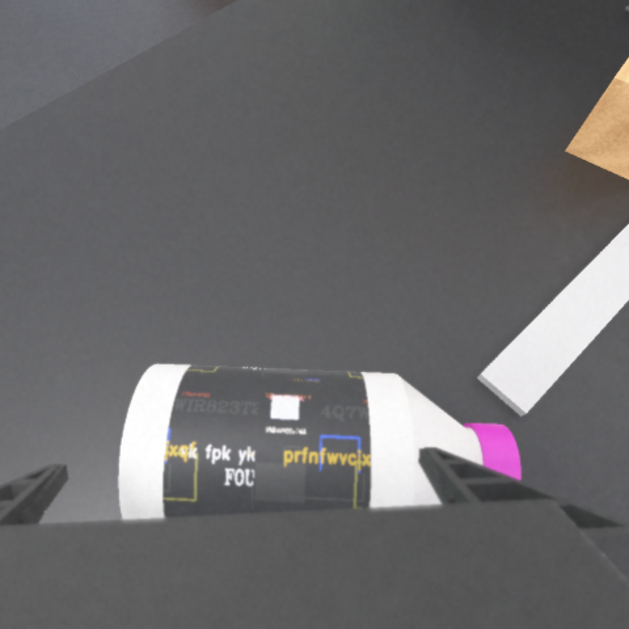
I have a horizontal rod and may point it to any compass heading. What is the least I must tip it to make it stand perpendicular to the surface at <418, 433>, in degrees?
Roughly 55°.
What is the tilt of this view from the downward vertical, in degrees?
Roughly 28°.
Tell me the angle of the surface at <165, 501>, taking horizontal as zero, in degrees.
Roughly 44°.
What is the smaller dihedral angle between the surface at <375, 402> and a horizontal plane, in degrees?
Roughly 22°.
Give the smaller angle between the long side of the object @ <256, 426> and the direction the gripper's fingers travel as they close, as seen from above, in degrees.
Roughly 5°.
